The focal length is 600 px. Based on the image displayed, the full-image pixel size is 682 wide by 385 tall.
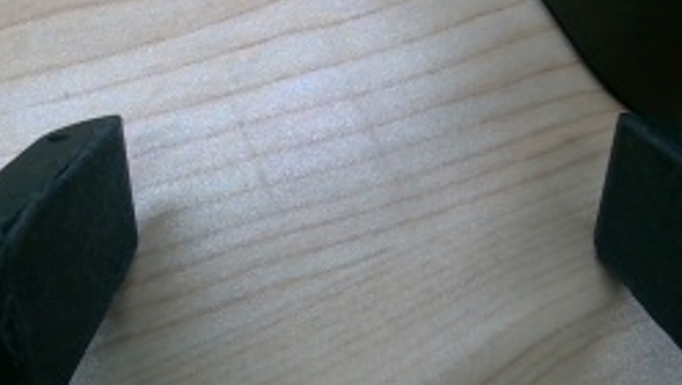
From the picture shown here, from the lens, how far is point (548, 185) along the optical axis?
0.348 ft

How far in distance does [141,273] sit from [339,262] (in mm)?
33

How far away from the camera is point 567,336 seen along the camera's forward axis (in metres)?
0.096

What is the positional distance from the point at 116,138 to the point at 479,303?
0.204 ft

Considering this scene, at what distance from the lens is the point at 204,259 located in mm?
99

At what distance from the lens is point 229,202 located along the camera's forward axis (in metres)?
0.103

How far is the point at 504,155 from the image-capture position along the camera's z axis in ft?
0.355

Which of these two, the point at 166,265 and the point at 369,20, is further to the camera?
the point at 369,20

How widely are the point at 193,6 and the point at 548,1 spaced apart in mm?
71

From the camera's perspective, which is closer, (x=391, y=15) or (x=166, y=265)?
(x=166, y=265)

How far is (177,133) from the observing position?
10.7cm

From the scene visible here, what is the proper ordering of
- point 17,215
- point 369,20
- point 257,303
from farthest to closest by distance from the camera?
point 369,20 → point 257,303 → point 17,215

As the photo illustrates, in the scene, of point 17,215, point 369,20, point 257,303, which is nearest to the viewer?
point 17,215

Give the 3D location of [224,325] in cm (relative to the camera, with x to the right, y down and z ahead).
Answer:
(-1.9, 2.1, 9.5)

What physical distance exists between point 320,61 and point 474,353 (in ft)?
0.195

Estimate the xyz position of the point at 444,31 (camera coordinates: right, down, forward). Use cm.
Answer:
(2.0, -3.2, 11.8)

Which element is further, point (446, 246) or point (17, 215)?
point (446, 246)

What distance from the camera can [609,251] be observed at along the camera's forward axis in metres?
0.097

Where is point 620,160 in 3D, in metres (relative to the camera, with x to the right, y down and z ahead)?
(0.040, -0.005, 0.087)

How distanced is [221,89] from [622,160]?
0.227ft

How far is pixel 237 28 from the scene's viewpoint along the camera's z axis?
4.58 inches

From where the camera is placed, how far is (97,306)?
0.080 metres

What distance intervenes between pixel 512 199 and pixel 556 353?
0.026m
